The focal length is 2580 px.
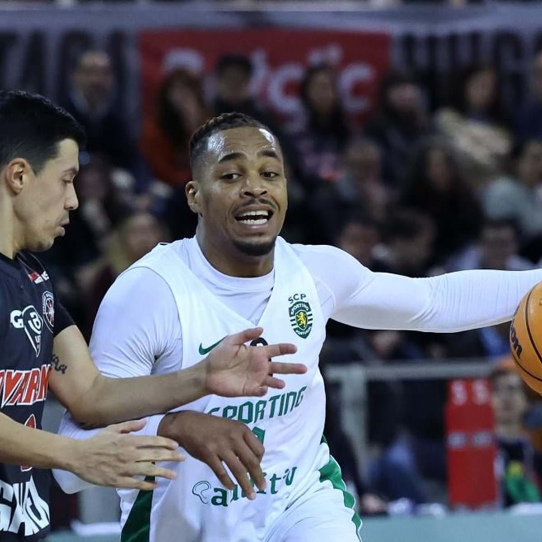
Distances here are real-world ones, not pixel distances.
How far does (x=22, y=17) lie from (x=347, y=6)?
9.61 ft

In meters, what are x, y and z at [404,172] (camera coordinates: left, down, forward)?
(-1.04, -0.77, 20.12)

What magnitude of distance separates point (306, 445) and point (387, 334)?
7677mm

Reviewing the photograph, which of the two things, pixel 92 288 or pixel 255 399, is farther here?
pixel 92 288

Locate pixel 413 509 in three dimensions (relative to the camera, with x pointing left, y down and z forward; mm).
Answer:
(-795, 1332, 14414)

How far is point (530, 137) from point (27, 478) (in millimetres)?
13602

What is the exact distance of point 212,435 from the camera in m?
8.05

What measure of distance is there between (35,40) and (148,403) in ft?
37.4

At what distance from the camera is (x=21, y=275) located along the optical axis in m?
8.02

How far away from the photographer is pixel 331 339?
1623cm

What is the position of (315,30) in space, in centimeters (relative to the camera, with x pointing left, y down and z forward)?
(-35, -188, 2023)

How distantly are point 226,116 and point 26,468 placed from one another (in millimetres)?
1928

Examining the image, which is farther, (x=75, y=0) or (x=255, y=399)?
(x=75, y=0)

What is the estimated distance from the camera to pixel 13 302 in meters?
7.79

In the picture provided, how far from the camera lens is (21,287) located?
7937 mm

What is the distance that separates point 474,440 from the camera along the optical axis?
48.4 feet

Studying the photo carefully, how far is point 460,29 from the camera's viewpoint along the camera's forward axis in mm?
20531

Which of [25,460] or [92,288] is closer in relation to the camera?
[25,460]

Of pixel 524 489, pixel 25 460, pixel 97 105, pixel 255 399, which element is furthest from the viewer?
pixel 97 105

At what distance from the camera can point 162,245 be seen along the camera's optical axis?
9.40m

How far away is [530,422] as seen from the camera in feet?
49.4

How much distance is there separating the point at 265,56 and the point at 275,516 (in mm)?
11763

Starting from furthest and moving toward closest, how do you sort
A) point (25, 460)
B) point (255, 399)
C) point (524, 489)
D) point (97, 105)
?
point (97, 105) > point (524, 489) > point (255, 399) > point (25, 460)
